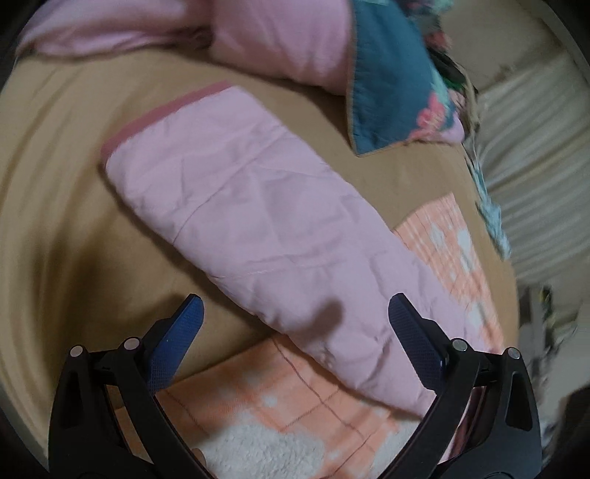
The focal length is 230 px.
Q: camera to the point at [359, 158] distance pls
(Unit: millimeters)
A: 306
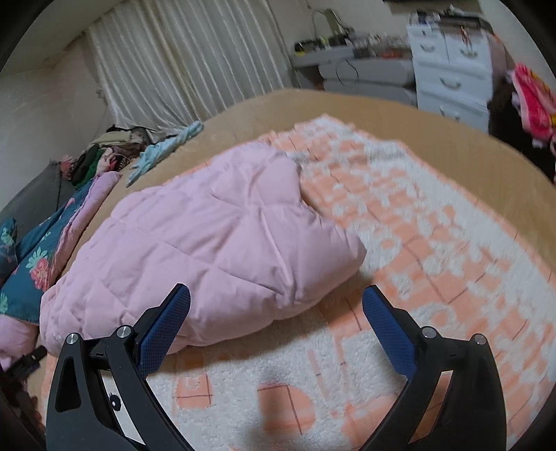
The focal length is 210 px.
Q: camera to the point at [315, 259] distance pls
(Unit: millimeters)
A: 149
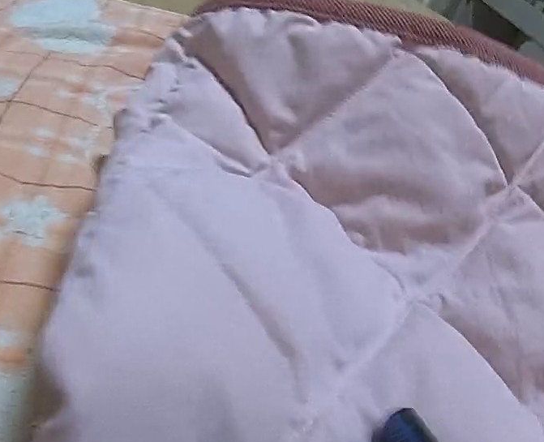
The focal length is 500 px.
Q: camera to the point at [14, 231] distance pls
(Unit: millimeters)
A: 217
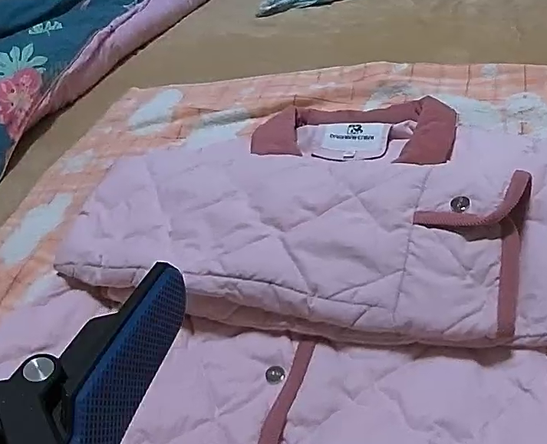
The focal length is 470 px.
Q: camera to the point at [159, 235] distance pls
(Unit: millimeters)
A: 408
